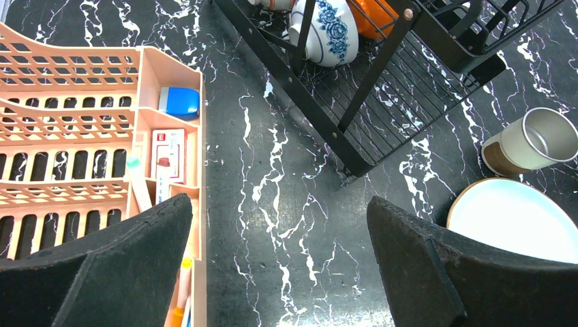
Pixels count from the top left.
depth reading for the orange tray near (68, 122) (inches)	13.0
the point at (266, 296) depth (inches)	13.8
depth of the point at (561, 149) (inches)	15.3
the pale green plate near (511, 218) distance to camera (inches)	16.1
